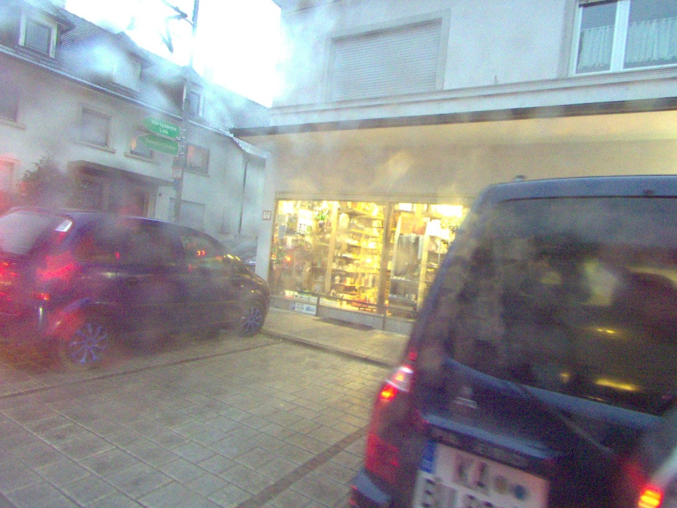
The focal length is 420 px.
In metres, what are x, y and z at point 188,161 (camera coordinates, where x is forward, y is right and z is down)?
(7.83, -2.77, -1.63)

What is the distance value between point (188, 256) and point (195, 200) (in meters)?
16.8

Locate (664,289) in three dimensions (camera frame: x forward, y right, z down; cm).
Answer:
(140, 112, 12)

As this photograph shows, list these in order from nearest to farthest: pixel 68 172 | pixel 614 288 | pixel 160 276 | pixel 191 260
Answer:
1. pixel 614 288
2. pixel 160 276
3. pixel 191 260
4. pixel 68 172

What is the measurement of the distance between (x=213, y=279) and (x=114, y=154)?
15035 millimetres

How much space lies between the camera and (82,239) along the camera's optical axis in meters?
4.27

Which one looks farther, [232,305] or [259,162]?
[259,162]

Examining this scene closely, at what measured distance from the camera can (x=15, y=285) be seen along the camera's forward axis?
393 centimetres

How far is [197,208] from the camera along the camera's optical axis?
2129 cm

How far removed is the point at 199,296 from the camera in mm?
5482

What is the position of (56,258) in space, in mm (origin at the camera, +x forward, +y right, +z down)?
(4013, -2657, 44)

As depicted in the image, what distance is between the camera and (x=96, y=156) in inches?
684

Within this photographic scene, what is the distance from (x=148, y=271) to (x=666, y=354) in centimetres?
470

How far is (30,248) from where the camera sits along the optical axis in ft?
13.9

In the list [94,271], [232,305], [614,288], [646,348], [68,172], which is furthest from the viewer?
[68,172]

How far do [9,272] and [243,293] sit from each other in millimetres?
2890

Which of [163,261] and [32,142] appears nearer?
[163,261]

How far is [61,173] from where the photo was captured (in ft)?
53.8

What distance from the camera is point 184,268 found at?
211 inches

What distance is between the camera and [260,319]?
6661 mm

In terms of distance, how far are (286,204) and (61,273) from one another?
639 centimetres

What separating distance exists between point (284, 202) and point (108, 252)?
579cm
